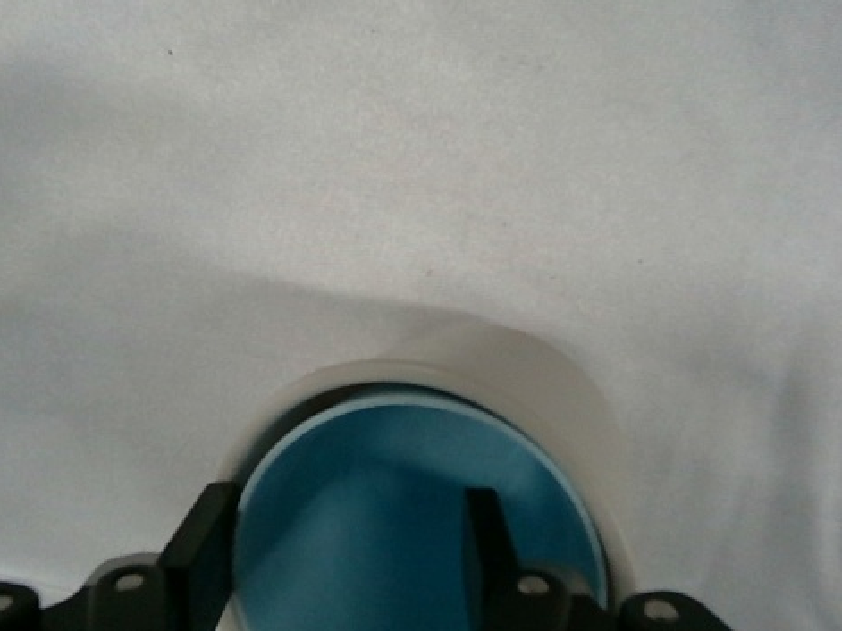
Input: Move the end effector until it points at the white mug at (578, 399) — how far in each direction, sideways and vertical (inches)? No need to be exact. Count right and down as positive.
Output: +3, -1
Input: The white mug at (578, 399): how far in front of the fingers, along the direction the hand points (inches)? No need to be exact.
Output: 2
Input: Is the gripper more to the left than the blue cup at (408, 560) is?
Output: Yes
